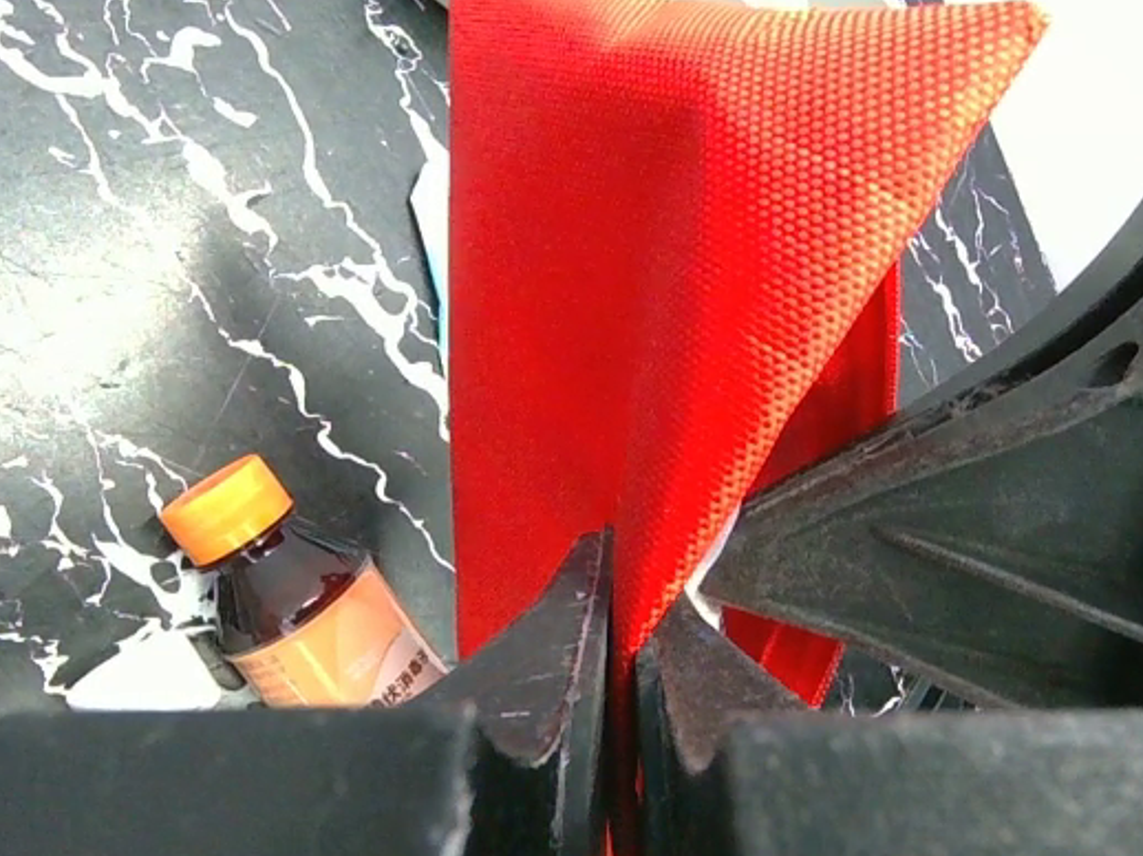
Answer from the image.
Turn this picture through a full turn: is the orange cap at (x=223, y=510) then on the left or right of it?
left
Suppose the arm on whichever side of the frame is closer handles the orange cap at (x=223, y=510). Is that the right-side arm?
no
